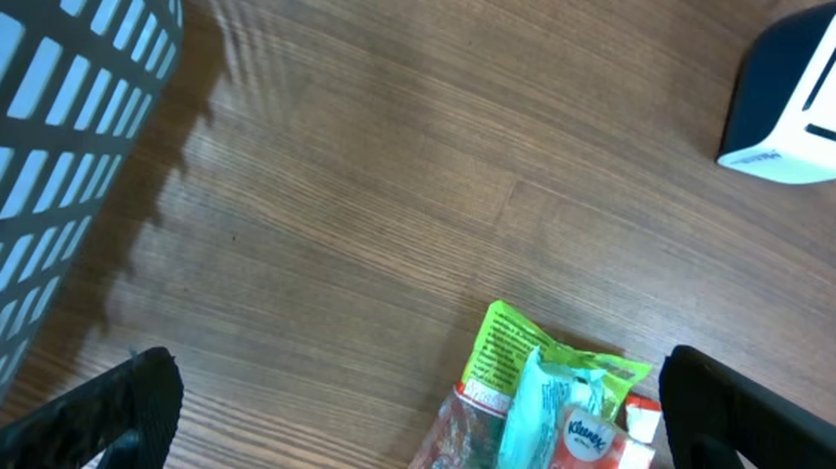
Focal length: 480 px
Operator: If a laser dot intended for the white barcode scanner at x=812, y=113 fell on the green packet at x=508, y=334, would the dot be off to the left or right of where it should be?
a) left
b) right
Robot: a
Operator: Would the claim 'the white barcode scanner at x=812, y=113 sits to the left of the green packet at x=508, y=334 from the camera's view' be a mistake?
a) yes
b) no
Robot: a
